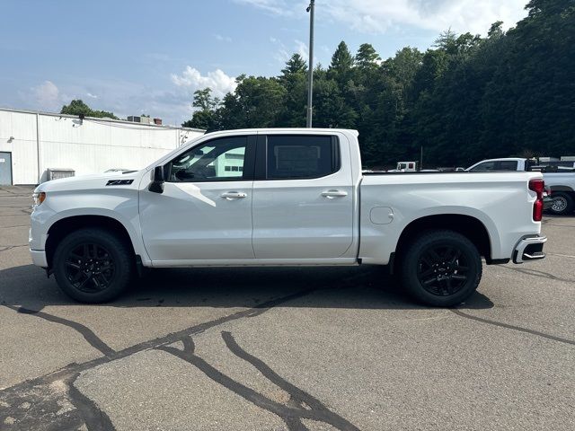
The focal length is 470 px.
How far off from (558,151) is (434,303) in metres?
46.2

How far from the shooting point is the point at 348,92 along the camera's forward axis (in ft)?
258

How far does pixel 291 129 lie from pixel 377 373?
2985 mm

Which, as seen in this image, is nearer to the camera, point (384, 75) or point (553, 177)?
point (553, 177)

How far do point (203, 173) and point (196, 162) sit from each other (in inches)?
6.4

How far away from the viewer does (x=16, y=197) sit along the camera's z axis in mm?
23250

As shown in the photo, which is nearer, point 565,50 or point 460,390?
point 460,390

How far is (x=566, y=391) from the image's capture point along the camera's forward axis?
11.2ft

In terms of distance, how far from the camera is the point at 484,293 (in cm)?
596

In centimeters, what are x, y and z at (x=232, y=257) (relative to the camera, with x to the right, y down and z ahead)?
(-63, 47, 535)

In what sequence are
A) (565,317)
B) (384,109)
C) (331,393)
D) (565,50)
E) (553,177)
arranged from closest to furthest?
(331,393), (565,317), (553,177), (565,50), (384,109)

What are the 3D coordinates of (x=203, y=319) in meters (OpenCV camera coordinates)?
(-0.88, 1.09, 4.95)

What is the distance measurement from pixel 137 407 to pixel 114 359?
2.86 feet

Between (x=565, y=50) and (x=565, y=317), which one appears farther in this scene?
(x=565, y=50)

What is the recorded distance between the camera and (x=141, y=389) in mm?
3422

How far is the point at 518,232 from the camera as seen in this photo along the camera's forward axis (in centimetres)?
522

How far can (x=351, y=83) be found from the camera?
78875 millimetres

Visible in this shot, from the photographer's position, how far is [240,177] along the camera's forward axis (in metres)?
5.32

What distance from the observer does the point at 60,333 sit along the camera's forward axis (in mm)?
4531

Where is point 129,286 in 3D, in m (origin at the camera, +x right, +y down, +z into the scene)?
(-2.04, 0.92, 6.09)

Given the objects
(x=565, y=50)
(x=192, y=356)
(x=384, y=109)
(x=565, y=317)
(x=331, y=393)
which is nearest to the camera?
(x=331, y=393)

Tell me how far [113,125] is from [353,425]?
39.0 meters

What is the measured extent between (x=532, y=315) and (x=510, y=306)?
0.34 m
